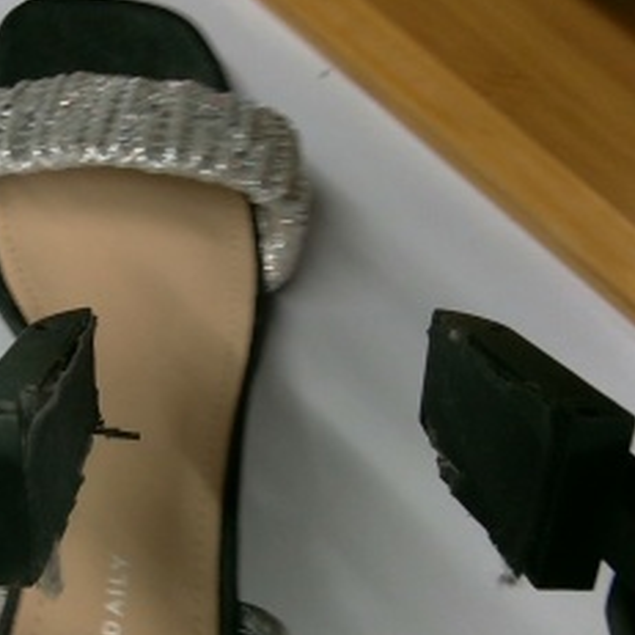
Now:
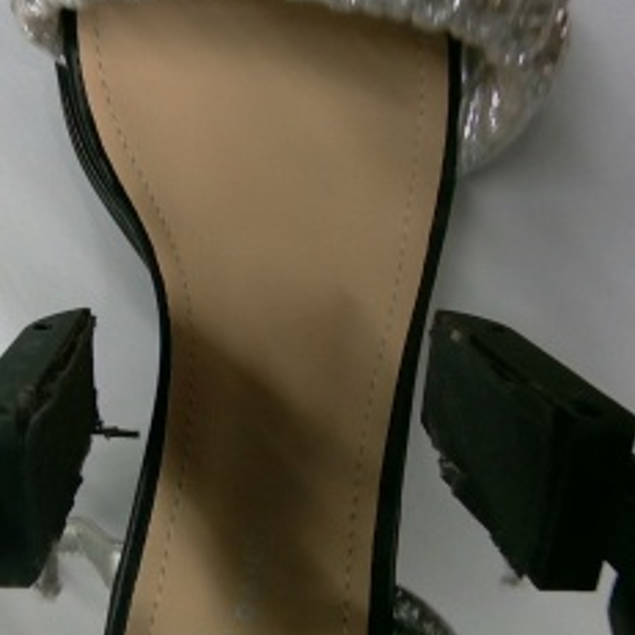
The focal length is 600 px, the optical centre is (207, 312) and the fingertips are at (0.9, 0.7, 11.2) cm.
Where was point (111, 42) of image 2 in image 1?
[14, 209]
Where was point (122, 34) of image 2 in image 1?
[21, 203]
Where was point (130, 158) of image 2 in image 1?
[27, 288]
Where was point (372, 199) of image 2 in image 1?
[204, 305]
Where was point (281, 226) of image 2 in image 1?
[139, 327]
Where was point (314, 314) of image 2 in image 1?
[165, 385]
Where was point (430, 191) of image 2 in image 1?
[244, 298]
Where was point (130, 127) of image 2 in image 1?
[28, 266]
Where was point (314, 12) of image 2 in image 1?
[140, 176]
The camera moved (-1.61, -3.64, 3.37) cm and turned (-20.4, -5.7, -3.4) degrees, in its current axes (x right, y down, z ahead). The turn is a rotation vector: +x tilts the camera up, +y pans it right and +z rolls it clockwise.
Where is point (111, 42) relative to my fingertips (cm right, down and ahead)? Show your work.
Same point in image 1: (14, 209)
Lens distortion: small
Without the rotation = (14, 209) rotated by (20.4, 5.7, 3.4) degrees = (70, -41)
Parallax in y = -41 - 42 = -83 px
Pixels from centre = -41 - 312 = -353 px
Depth = (focal length × move down - pixels from centre × move ahead) / parallax = (600 × (-3.64) - (-353) × 3.37) / (-83) = (-2184 - (-1189.61)) / (-83) = -994.39 / (-83) = 12.0 cm
Right of the camera = (x - centre x) × depth / focal length = (111 - 207) × 12.0 / 600 = -1.9 cm
Down from the camera = (y - centre y) × depth / focal length = (42 - 312) × 12.0 / 600 = -5.4 cm
From the fingertips = (right, down, depth) - fingertips = (-1.9, -5.4, 12.0) - (0.9, 0.7, 11.2) = (-2.8, -6.1, 0.8) cm
If I closed now, would that point be between the fingertips? no
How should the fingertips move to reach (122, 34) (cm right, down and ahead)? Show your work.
Same point in image 1: (21, 203)
Lens distortion: small
Without the rotation = (21, 203) rotated by (20.4, 5.7, 3.4) degrees = (78, -49)
Parallax in y = -49 - 34 = -83 px
Pixels from centre = -49 - 312 = -361 px
Depth = (focal length × move down - pixels from centre × move ahead) / parallax = (600 × (-3.64) - (-361) × 3.37) / (-83) = (-2184 - (-1216.57)) / (-83) = -967.43 / (-83) = 11.7 cm
Right of the camera = (x - centre x) × depth / focal length = (122 - 207) × 11.7 / 600 = -1.7 cm
Down from the camera = (y - centre y) × depth / focal length = (34 - 312) × 11.7 / 600 = -5.4 cm
From the fingertips = (right, down, depth) - fingertips = (-1.7, -5.4, 11.7) - (0.9, 0.7, 11.2) = (-2.6, -6.1, 0.5) cm
If I closed now, would that point be between the fingertips? no
